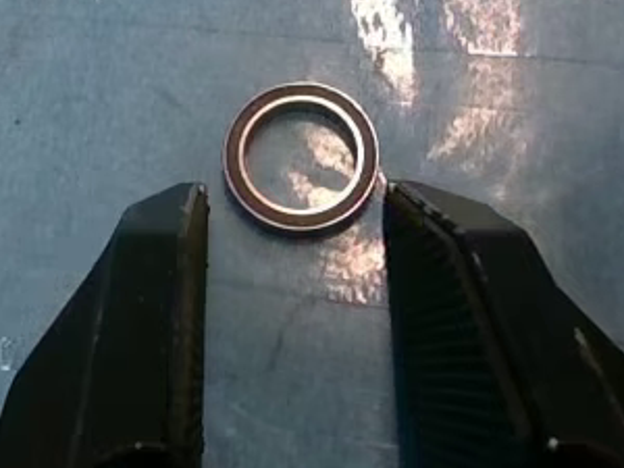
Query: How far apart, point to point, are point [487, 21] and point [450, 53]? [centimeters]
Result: 0.7
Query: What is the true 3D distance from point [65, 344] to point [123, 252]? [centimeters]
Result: 1.9
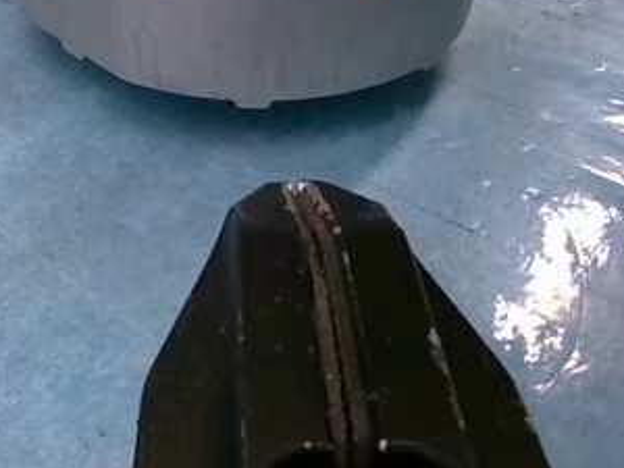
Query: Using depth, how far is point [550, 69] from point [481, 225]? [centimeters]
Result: 5.5
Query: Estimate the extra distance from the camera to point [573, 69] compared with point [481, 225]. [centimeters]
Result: 3.8
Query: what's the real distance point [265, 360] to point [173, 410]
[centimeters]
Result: 0.8
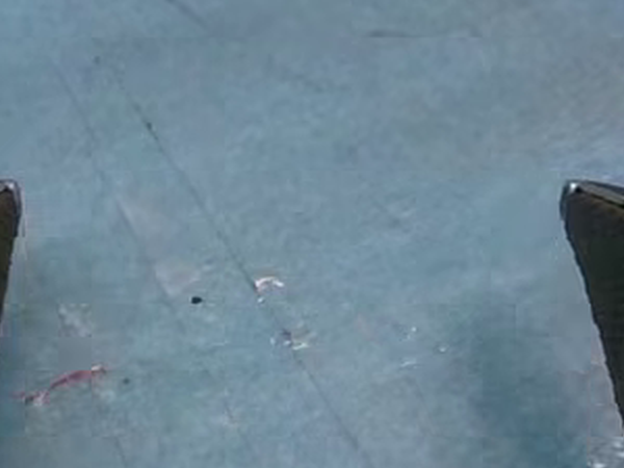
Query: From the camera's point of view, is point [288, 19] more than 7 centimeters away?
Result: Yes
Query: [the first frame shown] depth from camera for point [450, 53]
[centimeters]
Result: 11.2
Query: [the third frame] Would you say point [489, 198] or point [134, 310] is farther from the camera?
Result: point [489, 198]
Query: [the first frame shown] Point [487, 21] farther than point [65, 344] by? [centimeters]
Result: 3.8
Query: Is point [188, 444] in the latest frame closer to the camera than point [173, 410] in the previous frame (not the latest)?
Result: No
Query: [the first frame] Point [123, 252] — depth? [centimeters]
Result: 9.3
